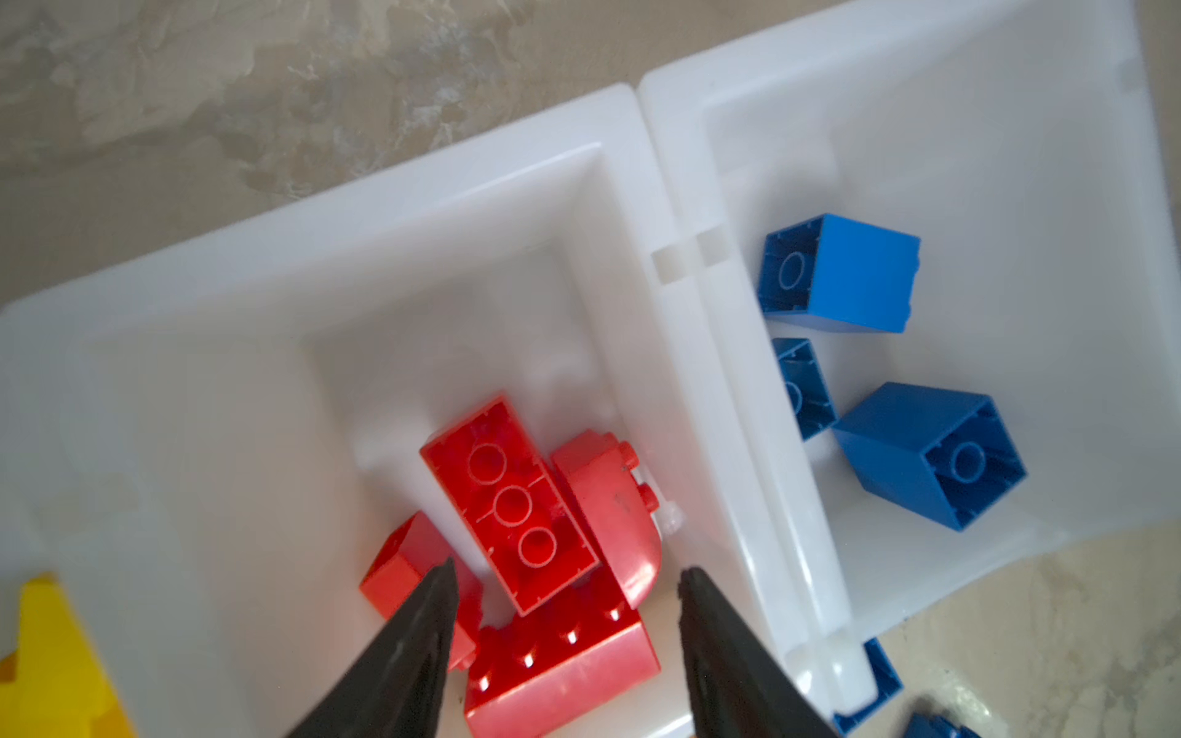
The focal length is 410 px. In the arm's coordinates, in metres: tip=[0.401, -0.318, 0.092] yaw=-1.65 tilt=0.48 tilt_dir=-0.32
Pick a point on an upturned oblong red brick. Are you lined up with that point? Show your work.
Upturned oblong red brick: at (510, 504)
Going straight down, the gripper lands at: (559, 520)
Offset right in the picture ≈ -0.017 m
Offset up in the picture ≈ 0.006 m
Picture right, in the arm's axes = (cos(yaw), sin(yaw)) = (cos(-1.65), sin(-1.65)) = (-0.079, -0.997)
Picture up, in the arm's axes = (-sin(yaw), cos(yaw)) = (0.997, -0.079)
Move = offset right · picture right + offset up · picture up = -0.017 · (-0.079, -0.997) + 0.006 · (0.997, -0.079) = (0.007, 0.016) m
Target = tip + move = (0.401, -0.318) + (0.007, 0.016) = (0.408, -0.302) m
Length of the move = √(0.007² + 0.016²) = 0.017 m
Lined up (within 0.02 m)? 0.017 < 0.02, so yes
